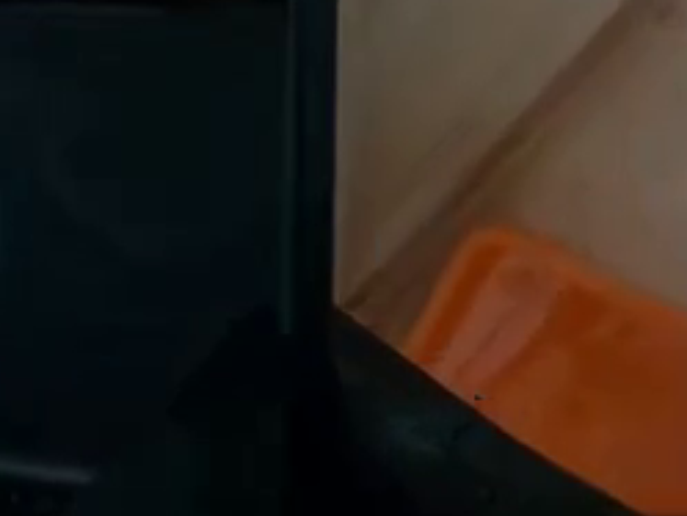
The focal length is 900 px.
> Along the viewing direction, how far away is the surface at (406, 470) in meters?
0.069
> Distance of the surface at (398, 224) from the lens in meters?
0.266
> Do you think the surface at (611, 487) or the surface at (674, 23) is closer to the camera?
surface at (674, 23)
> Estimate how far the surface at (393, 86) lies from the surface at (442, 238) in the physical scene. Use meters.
0.046
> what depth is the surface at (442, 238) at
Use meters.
0.265
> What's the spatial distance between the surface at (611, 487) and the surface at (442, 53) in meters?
0.135
